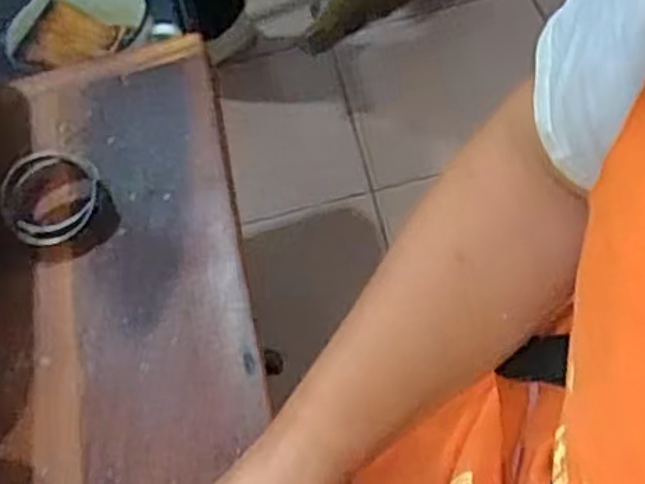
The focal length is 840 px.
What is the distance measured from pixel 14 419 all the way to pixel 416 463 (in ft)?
0.83

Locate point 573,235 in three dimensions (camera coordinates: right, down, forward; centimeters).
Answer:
(12.0, -0.3, 39.6)

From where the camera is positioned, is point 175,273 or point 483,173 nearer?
point 483,173

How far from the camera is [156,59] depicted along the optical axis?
695 mm

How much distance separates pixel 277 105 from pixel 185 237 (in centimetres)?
93.0

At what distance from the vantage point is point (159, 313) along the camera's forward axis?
56.9 cm

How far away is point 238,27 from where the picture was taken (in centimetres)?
148.5

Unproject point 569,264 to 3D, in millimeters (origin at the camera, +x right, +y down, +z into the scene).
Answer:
(119, 11, 400)

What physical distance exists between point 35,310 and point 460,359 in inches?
12.62

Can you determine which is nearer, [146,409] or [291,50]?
[146,409]

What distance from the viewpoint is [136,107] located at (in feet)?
2.23

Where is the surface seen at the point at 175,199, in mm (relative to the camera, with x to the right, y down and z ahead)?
(-108, -31, 617)

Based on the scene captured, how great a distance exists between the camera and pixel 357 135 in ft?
4.95

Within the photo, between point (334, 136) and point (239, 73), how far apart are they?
0.660 ft

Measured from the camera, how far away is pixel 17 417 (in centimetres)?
53.2

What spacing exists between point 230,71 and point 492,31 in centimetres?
50.6

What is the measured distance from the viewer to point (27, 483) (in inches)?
20.11

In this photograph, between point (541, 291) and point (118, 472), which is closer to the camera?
point (541, 291)

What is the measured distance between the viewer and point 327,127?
1.50 meters

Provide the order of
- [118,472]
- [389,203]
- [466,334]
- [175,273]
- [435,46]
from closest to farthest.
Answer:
[466,334]
[118,472]
[175,273]
[389,203]
[435,46]

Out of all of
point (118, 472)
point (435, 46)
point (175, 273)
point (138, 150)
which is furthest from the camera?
point (435, 46)

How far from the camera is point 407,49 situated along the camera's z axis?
1511 millimetres

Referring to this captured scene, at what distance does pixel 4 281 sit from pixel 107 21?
0.39m
